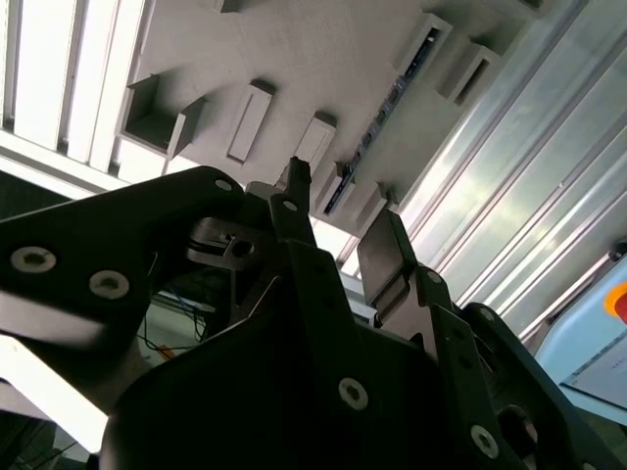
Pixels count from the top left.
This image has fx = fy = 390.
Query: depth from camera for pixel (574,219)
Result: Approx. 30.7 centimetres
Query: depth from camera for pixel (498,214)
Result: Approx. 30.8 centimetres
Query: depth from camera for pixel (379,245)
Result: Approx. 15.0 centimetres
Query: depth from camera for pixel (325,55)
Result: Approx. 24.7 centimetres
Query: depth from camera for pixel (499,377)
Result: Approx. 10.7 centimetres
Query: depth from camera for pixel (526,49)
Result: Approx. 24.6 centimetres
